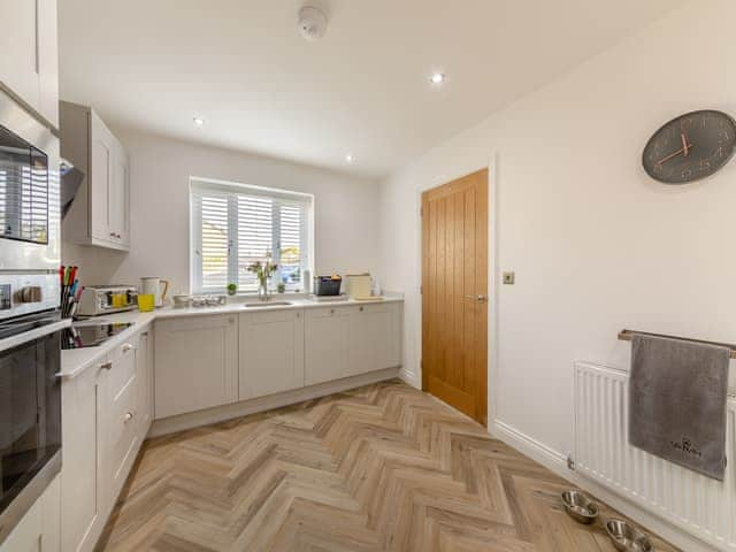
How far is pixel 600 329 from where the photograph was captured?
160cm

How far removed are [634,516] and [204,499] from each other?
7.42ft

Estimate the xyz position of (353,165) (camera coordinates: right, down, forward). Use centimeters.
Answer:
(-17, -128, 325)

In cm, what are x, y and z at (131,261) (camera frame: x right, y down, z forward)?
(-207, -13, 247)

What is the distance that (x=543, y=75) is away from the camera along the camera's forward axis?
176 cm

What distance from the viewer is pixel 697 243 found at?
1.28 meters

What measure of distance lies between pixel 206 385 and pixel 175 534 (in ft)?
3.44

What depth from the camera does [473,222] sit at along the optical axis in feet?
7.79

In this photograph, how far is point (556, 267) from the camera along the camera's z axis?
71.1 inches

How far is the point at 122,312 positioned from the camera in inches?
87.2

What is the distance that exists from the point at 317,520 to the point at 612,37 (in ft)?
9.59

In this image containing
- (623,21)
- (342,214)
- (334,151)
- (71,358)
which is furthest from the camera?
(342,214)

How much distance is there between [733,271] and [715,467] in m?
0.80

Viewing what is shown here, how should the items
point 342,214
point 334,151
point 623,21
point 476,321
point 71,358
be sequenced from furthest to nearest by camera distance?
point 342,214 → point 334,151 → point 476,321 → point 623,21 → point 71,358

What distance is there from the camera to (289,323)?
8.73ft

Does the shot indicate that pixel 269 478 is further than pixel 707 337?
Yes

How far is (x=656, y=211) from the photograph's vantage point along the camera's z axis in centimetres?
139

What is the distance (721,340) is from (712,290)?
219mm

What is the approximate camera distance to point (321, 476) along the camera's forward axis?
173 centimetres

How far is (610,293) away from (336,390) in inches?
96.4

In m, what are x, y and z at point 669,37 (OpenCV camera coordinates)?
(1.44, -1.14, 1.34)

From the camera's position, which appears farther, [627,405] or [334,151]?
[334,151]

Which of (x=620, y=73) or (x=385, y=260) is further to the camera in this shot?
(x=385, y=260)
